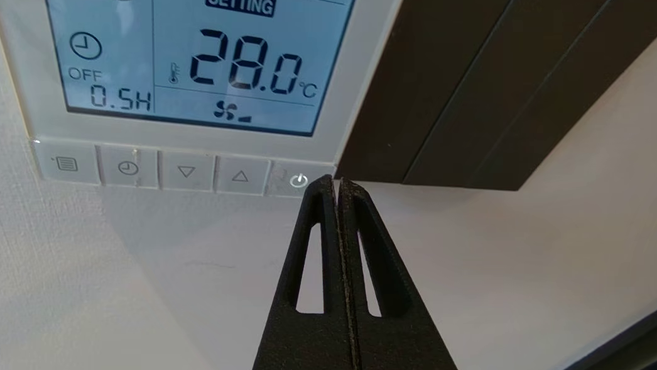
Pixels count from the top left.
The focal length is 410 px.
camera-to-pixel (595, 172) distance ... 18.8 centimeters
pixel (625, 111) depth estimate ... 16.5 centimeters
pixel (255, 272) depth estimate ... 18.7 centimeters
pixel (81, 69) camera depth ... 9.3 centimeters
